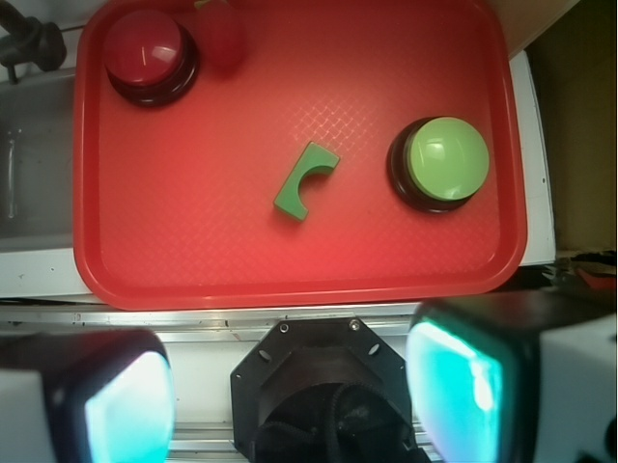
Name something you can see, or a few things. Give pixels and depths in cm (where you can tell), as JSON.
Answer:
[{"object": "block", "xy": [303, 180]}, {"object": "green button", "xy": [444, 161], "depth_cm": 25.6}]

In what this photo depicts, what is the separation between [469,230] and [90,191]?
0.337 m

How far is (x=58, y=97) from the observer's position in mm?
295

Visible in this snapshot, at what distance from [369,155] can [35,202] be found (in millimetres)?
323

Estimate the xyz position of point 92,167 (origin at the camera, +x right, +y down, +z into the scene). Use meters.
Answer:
(-0.176, -0.060, 0.269)

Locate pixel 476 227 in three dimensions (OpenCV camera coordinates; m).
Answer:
(0.167, -0.008, 0.284)

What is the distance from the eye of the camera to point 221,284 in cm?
27.4

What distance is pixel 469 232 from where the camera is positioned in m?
0.284

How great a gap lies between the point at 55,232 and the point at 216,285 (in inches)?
6.71

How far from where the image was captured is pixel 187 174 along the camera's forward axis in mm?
277

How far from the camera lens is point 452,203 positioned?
0.267m

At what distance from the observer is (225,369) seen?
270mm

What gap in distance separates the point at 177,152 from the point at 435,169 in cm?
21.9

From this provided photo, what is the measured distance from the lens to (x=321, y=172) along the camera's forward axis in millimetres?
271

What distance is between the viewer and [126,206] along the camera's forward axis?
27.3 cm
